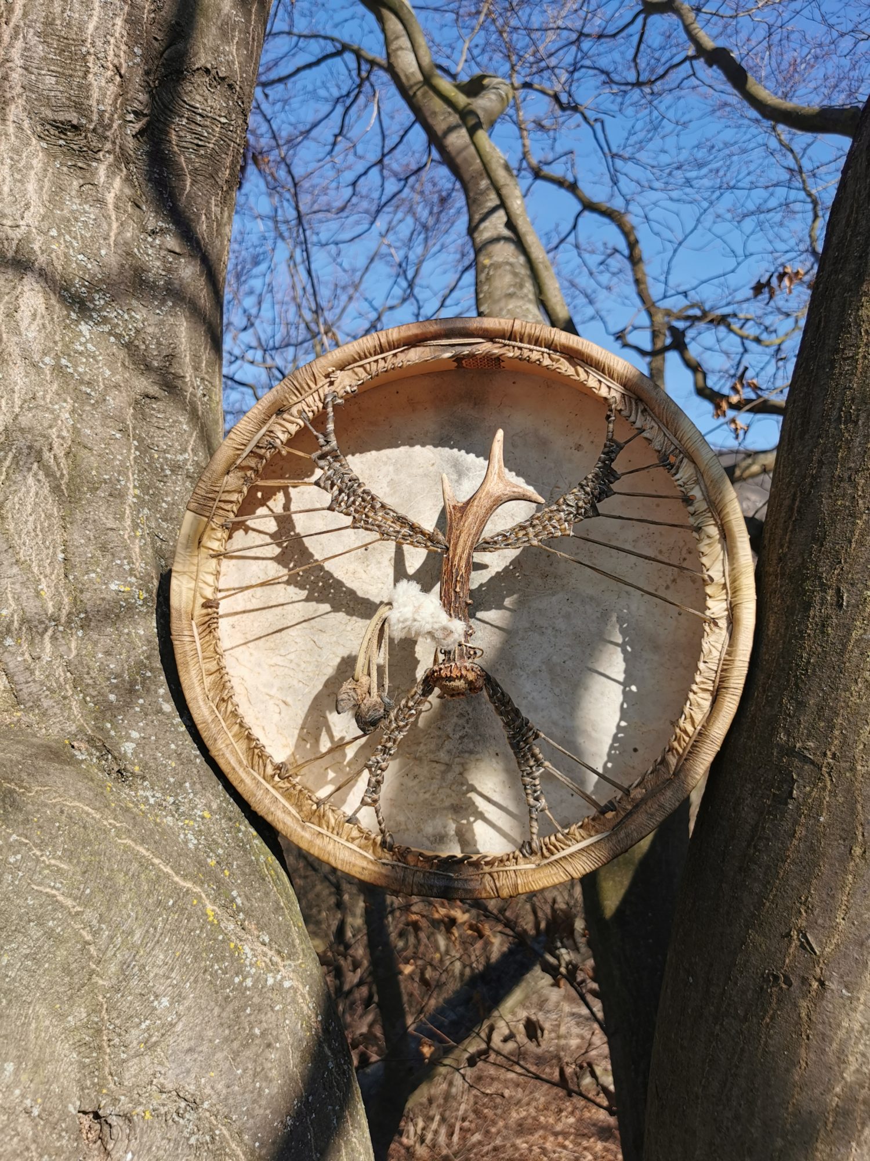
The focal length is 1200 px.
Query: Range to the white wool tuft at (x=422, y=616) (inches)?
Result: ~35.4 inches
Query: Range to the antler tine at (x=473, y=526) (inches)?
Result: ~35.9 inches
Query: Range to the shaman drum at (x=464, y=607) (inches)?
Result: ~35.6 inches
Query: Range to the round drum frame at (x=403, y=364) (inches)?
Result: ~36.4 inches
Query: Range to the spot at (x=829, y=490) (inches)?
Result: ~31.4 inches
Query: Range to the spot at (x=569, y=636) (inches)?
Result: ~38.2 inches
